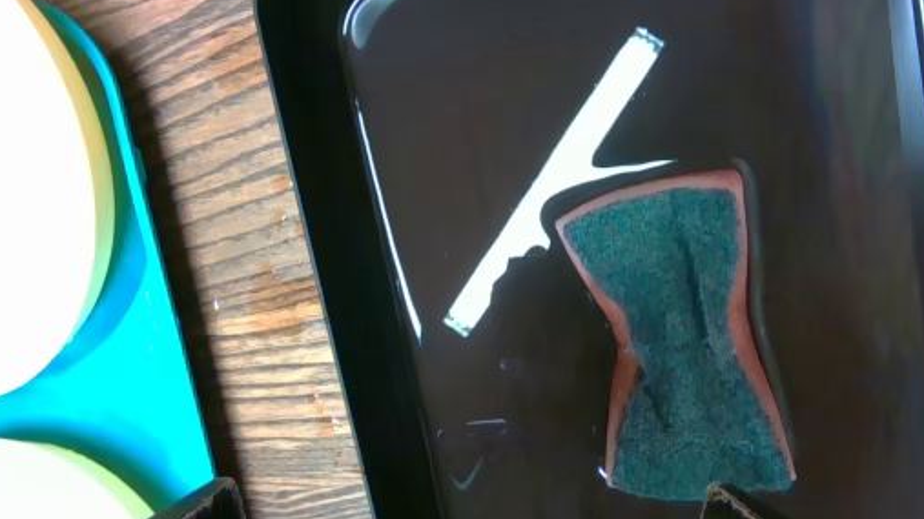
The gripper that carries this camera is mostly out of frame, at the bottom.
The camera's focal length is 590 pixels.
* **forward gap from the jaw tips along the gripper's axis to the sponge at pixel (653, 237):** 8.1 centimetres
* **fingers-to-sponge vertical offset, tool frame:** 1.9 centimetres up
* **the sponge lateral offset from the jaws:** 5.0 centimetres to the right
